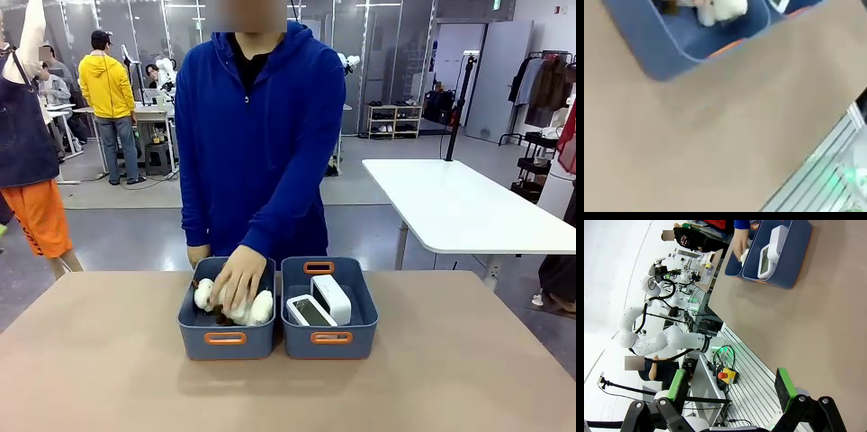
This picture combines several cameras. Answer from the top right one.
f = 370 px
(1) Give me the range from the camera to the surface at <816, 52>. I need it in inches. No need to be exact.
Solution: Approximately 31 inches.
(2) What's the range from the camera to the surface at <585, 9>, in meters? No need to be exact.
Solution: Estimated at 0.47 meters.
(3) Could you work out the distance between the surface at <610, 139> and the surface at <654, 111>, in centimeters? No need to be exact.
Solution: I get 8 centimeters.
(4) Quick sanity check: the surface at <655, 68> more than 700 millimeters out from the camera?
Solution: No.
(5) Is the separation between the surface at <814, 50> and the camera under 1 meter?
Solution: Yes.
